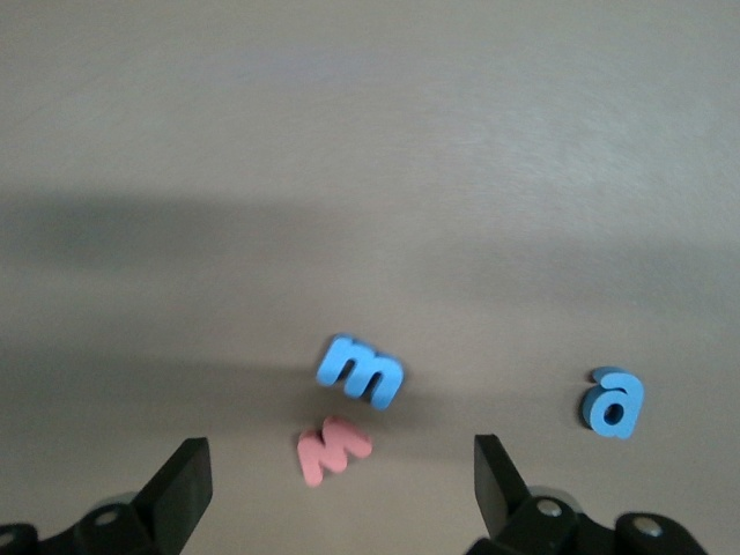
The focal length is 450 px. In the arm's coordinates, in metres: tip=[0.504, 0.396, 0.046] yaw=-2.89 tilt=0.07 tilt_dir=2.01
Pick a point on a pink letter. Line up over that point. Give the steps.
Pink letter: at (332, 449)
Spot straight below the gripper: (346, 391)
Offset right in the image ≈ -0.007 m
Offset up in the image ≈ -0.028 m
Image right, in the arm's axes = (cos(yaw), sin(yaw)) = (cos(-2.89), sin(-2.89)) = (-0.969, -0.249)
Image up, in the arm's axes = (-sin(yaw), cos(yaw)) = (0.249, -0.969)
Move = offset right × image right + offset up × image up = -0.007 × (-0.969, -0.249) + (-0.028) × (0.249, -0.969) = (0.000, 0.029) m
Goal = tip + move = (0.504, 0.396) + (0.000, 0.029) = (0.504, 0.425) m
Length of the move = √(0.000² + 0.029²) = 0.029 m
Lined up already (within 0.02 m)? 0.029 ≥ 0.02, so no
